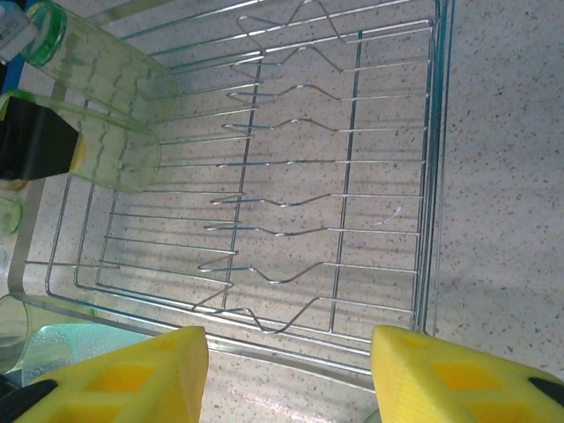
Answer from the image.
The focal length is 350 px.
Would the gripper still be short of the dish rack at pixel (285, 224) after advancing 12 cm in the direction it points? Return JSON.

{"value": true}

